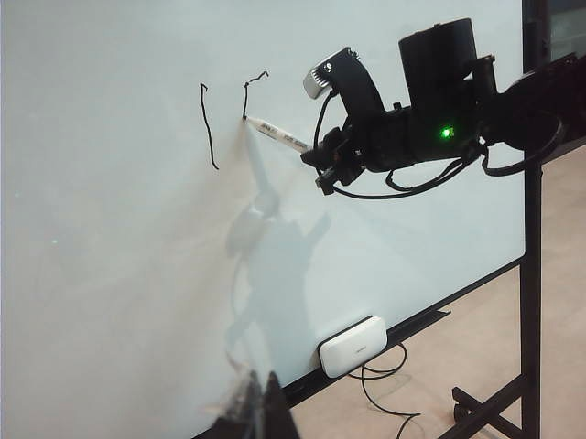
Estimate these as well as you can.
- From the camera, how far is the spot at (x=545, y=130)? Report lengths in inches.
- About 12.7 in from the camera.
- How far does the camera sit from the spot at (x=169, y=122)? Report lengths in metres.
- The spot at (x=169, y=122) sits about 0.502 m away.
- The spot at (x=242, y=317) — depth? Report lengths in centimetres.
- That's 60.4 cm.
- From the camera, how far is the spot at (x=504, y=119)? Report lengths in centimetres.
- I'd estimate 34.2 cm.
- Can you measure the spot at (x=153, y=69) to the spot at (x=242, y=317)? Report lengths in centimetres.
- Just about 34.9 cm.
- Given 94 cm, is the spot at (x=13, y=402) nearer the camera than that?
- yep
